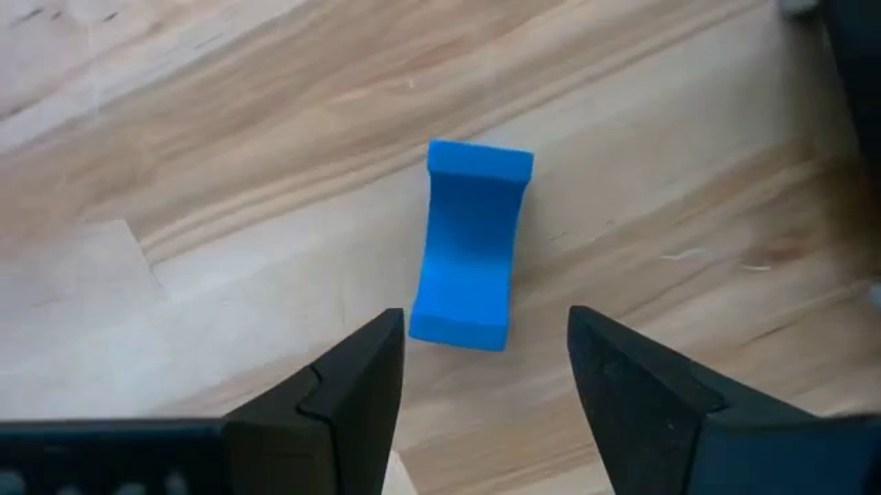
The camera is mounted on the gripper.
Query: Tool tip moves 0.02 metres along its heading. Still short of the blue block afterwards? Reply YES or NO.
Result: YES
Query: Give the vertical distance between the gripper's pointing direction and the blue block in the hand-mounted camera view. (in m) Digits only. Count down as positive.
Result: -0.006
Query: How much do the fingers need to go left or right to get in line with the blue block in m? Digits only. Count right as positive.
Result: -0.003
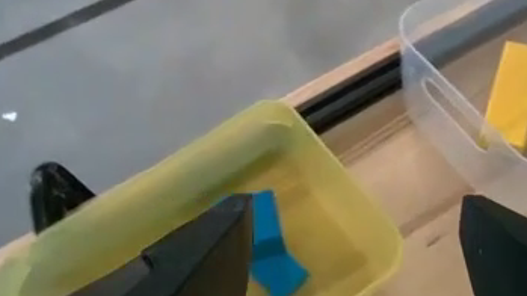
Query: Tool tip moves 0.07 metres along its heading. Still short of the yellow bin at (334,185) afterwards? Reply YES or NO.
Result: YES
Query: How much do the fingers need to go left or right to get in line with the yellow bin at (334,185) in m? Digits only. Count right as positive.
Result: -0.003
